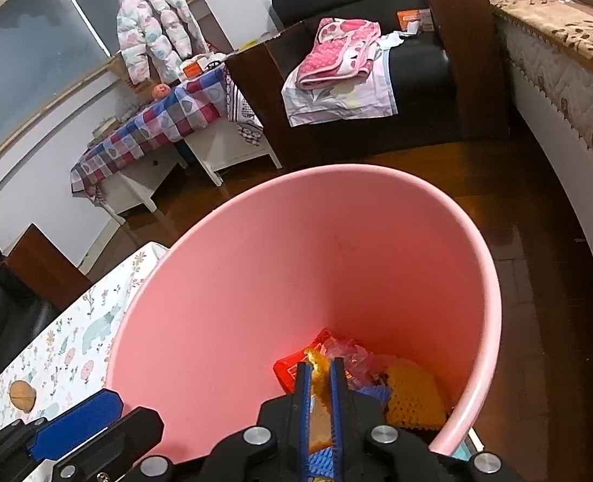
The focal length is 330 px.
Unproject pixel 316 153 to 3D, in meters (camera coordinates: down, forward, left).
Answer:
(-0.343, 1.282, -0.073)

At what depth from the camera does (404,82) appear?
0.932m

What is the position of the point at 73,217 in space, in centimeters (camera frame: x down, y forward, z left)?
(-19.0, 175.1, 139.0)

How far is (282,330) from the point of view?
12.28 inches

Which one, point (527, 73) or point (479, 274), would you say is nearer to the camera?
point (479, 274)

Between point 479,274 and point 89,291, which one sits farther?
point 89,291

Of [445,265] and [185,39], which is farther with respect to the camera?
[185,39]

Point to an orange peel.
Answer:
(319,367)

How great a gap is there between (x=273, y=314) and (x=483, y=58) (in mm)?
1007

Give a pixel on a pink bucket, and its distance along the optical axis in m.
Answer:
[219, 318], 0.266 m

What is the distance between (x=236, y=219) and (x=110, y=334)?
170 millimetres

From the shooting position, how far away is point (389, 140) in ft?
3.705

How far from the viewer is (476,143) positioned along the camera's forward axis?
101.2cm

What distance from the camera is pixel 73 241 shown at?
174.1 cm

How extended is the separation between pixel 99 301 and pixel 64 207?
72.95 inches

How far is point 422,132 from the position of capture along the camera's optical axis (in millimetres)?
1060

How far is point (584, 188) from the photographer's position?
0.479 m

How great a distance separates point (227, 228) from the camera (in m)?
0.253

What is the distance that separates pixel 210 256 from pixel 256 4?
67.92 inches
